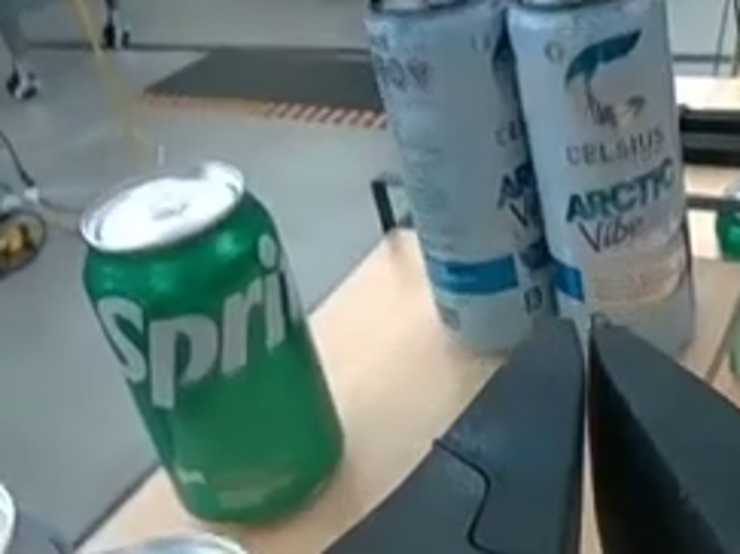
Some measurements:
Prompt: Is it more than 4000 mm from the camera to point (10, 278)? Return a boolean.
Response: false

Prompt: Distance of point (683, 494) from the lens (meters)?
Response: 0.068 m

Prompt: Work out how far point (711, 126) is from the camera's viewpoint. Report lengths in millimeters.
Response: 833 mm

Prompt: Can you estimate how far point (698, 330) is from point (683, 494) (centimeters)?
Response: 35.5 cm

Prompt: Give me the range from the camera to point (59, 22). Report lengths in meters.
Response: 4.617 m

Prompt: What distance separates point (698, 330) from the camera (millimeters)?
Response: 403 mm

